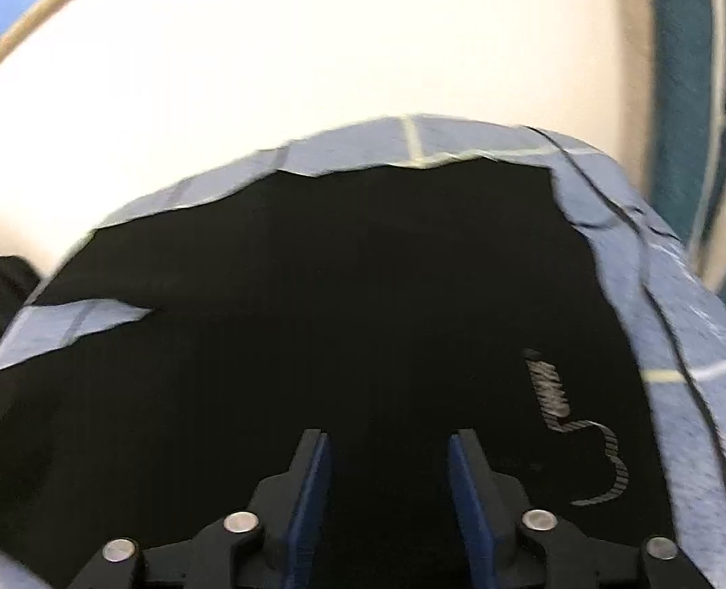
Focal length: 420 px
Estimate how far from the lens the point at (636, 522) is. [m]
Around 0.119 meters

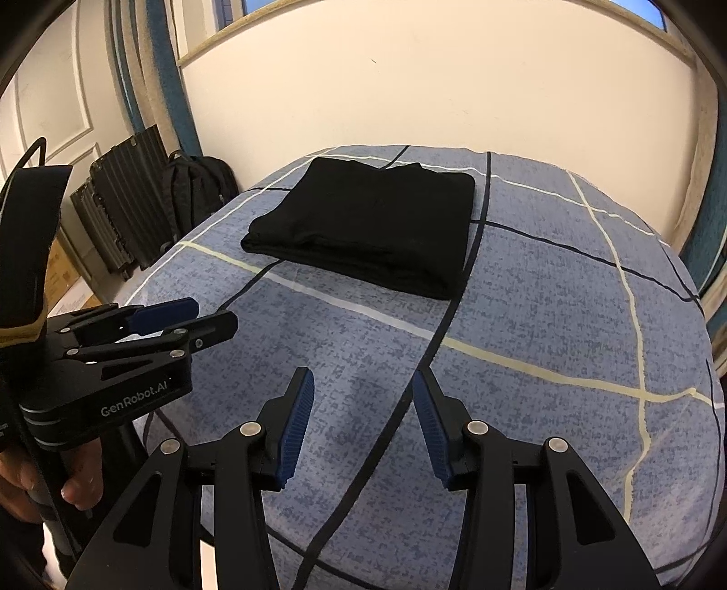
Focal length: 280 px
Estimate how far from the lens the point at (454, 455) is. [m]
Around 0.070 meters

